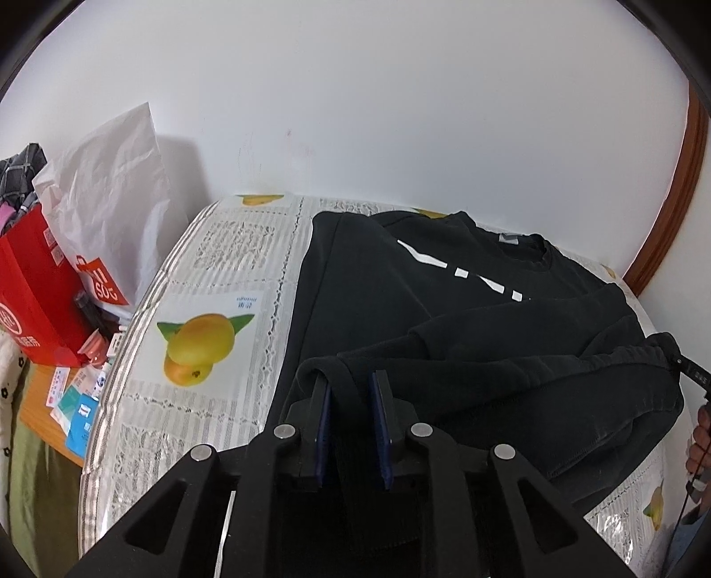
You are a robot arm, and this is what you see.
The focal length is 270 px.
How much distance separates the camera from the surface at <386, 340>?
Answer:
0.180 meters
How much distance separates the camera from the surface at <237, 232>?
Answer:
0.280 meters
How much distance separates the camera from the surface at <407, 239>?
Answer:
0.281 meters
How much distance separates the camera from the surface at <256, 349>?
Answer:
0.190 meters
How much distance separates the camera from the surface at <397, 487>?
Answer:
0.064 meters
